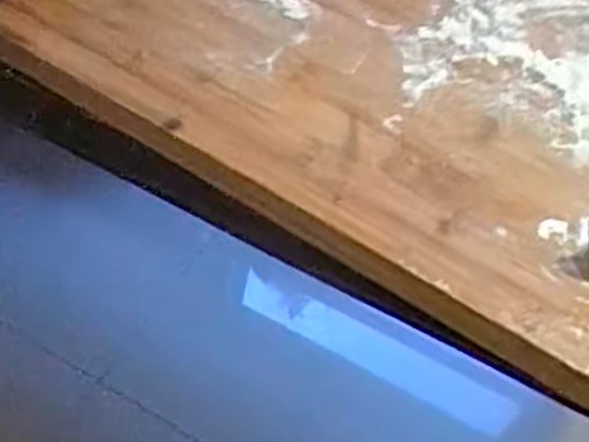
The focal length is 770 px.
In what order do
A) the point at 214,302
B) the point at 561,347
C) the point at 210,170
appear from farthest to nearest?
1. the point at 214,302
2. the point at 210,170
3. the point at 561,347

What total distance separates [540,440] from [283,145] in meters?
0.869

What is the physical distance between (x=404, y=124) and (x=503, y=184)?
1.98 inches

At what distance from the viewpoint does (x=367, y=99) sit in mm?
363

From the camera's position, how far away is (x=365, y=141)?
1.140ft

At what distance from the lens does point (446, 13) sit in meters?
0.418

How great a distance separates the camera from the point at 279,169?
0.326 meters

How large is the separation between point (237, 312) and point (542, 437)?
1.527 ft

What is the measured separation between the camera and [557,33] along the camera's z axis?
0.422m

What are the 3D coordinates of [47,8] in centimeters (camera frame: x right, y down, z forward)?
(-12.5, -10.7, 37.7)

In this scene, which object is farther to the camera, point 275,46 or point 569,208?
point 275,46

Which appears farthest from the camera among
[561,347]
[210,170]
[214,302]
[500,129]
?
[214,302]

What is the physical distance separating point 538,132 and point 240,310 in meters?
0.892

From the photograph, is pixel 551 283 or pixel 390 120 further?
pixel 390 120

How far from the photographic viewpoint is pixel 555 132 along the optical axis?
369 millimetres

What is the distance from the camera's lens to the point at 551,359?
288 millimetres

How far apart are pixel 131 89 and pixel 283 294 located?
870 millimetres

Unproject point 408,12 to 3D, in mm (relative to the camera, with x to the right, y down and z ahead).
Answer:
(58, -109, 414)

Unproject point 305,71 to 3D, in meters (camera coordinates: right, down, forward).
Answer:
(0.004, -0.070, 0.368)

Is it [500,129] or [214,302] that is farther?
[214,302]

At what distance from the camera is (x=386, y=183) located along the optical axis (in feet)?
1.086

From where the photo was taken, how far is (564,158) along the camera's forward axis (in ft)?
1.175

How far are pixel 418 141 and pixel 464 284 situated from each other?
0.253ft
